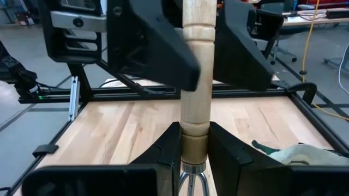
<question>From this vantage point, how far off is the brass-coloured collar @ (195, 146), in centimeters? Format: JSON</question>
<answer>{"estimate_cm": 9.6}</answer>
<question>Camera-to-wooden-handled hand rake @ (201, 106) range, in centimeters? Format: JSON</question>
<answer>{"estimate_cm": 9.3}</answer>
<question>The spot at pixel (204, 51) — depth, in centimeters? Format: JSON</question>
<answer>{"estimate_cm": 8.3}</answer>
